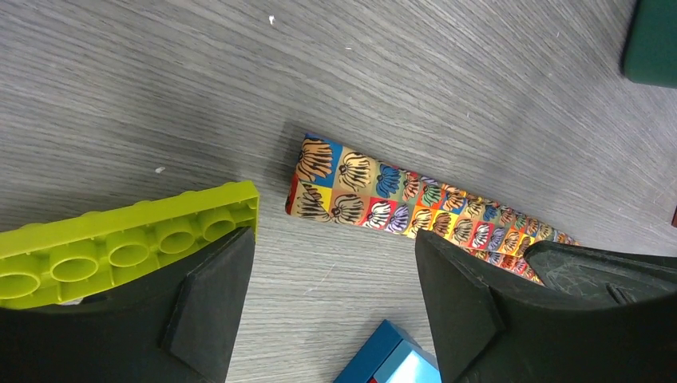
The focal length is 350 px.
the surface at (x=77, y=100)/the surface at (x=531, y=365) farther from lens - The surface at (x=77, y=100)
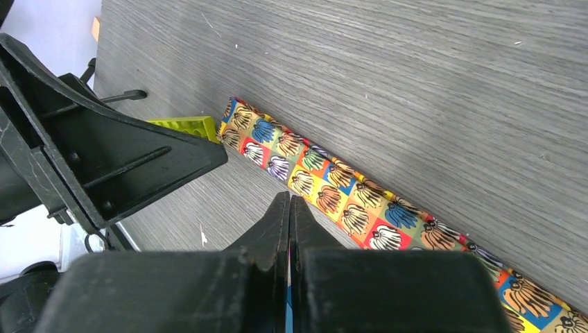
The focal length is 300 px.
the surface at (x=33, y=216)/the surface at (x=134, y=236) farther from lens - The surface at (x=33, y=216)
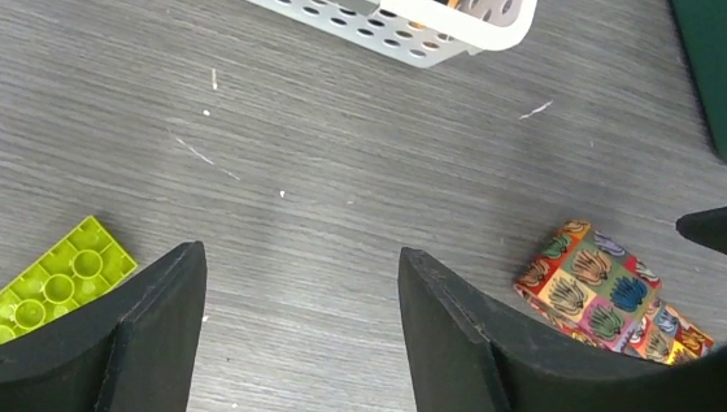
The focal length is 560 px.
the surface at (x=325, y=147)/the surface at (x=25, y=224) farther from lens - The surface at (x=325, y=147)
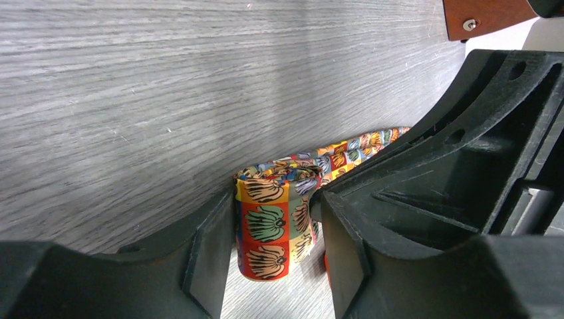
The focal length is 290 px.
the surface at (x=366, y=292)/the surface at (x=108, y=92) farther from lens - The surface at (x=108, y=92)
